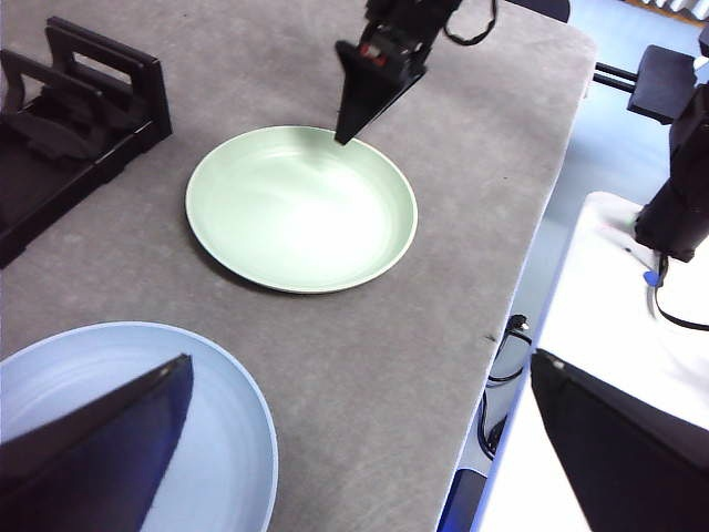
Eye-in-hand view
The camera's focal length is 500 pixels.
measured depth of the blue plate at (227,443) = 13 inches
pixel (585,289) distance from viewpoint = 18 inches
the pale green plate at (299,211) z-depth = 18 inches
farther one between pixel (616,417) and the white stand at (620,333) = The white stand at (620,333)
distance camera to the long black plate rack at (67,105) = 18 inches
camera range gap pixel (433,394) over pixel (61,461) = 11 inches
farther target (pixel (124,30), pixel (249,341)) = Pixel (124,30)
